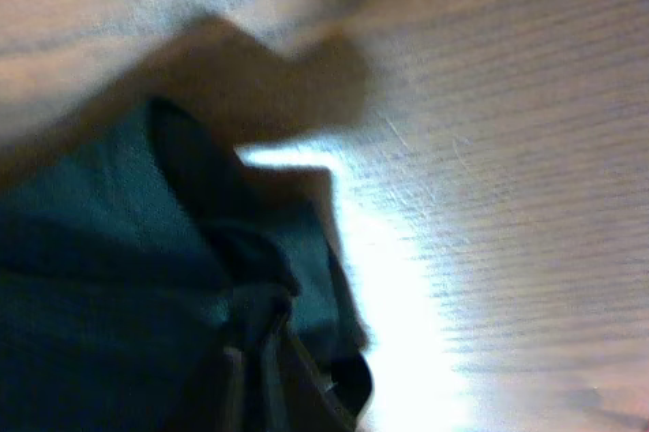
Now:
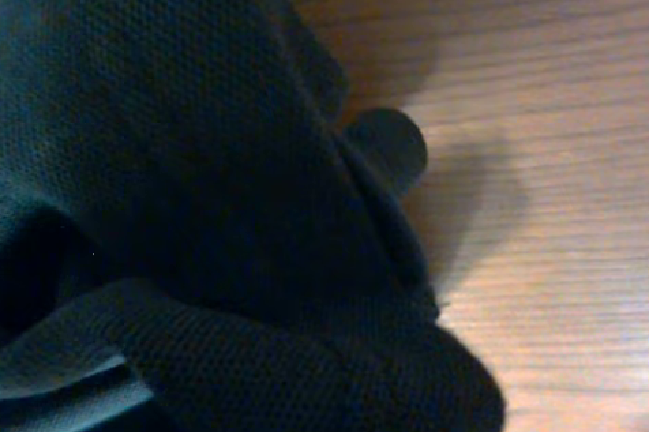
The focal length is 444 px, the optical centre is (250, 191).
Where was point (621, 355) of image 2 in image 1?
[526, 334]
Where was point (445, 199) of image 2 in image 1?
[328, 211]
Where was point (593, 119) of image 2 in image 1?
[415, 142]
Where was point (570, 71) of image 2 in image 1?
[384, 110]
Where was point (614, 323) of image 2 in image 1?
[507, 306]
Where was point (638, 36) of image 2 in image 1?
[421, 82]
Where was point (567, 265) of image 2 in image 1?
[445, 257]
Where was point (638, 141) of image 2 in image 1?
[457, 155]
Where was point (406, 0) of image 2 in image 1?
[251, 75]
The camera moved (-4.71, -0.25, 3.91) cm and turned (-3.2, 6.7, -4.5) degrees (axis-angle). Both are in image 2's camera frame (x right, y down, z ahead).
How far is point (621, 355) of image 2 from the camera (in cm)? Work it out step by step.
Match in image 1: (526, 334)
Lens distortion: small
Corrected for the turn = (526, 334) rotated by (3.2, -6.7, 4.5) degrees = (445, 317)
Parallax in x = 445 - 621 = -176 px
Pixels from centre = 445 - 250 = 195 px
Depth = (focal length × move right - pixels from centre × move ahead) / parallax = (444 × (-4.71) - 195 × 3.91) / (-176) = (-2091.24 - 762.45) / (-176) = -2853.69 / (-176) = 16.2 cm
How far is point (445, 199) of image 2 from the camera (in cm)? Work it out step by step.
Match in image 1: (328, 211)
Lens distortion: small
Corrected for the turn = (328, 211) rotated by (3.2, -6.7, 4.5) degrees = (274, 190)
Parallax in x = 274 - 445 = -171 px
Pixels from centre = 274 - 250 = 24 px
Depth = (focal length × move right - pixels from centre × move ahead) / parallax = (444 × (-4.71) - 24 × 3.91) / (-171) = (-2091.24 - 93.84) / (-171) = -2185.08 / (-171) = 12.8 cm
